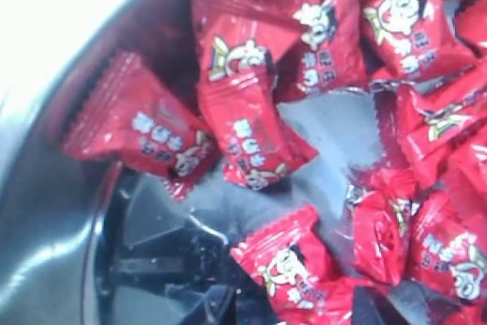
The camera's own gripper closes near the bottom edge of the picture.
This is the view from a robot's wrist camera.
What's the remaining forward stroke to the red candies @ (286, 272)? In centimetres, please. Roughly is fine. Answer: 2 centimetres
